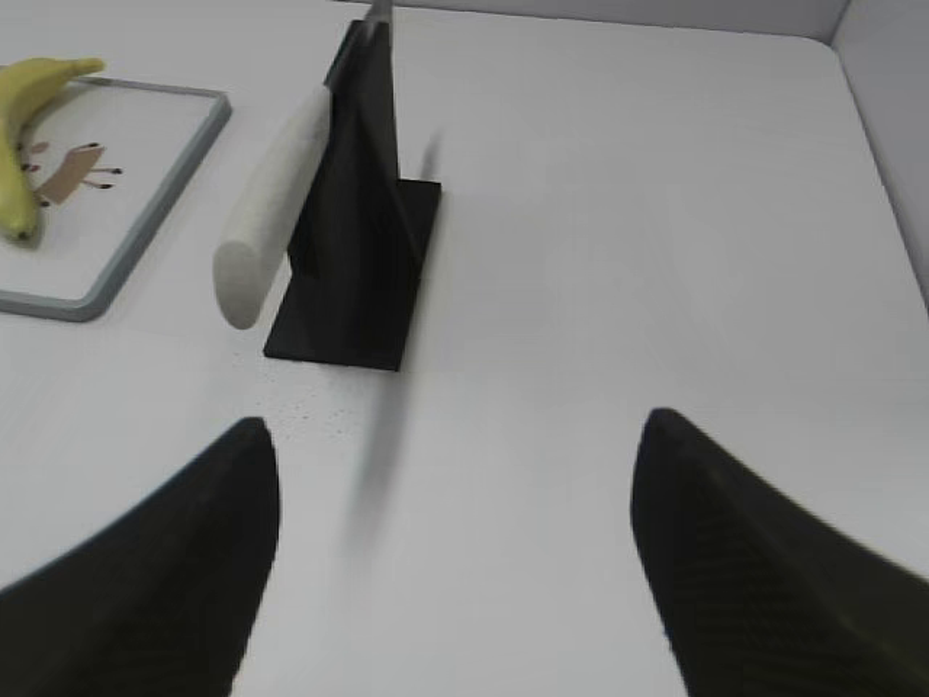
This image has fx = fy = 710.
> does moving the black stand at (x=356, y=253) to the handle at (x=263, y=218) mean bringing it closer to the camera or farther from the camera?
Closer.
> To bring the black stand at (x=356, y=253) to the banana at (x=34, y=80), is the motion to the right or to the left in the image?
Left.
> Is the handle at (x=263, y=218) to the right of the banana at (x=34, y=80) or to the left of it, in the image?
Right.
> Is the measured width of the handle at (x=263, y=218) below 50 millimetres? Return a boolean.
True
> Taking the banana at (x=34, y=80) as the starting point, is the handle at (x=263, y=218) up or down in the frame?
Down.
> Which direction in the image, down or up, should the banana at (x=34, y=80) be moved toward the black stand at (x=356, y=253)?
Down.
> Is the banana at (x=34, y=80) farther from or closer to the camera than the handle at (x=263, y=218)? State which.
Farther.
